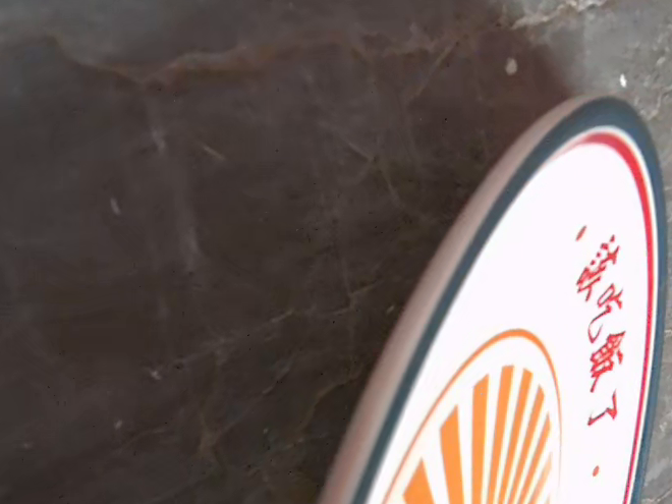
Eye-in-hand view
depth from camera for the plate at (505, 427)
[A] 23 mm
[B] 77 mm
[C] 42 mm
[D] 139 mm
[D]
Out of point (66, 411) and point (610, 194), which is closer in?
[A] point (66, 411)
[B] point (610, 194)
[A]
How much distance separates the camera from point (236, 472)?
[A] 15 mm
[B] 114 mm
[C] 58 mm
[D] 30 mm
[B]
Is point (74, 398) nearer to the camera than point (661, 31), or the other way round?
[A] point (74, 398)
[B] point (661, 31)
[A]
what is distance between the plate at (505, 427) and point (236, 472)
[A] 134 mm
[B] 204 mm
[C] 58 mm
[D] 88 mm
[C]
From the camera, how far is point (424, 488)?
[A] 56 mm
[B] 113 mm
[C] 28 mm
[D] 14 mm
[B]
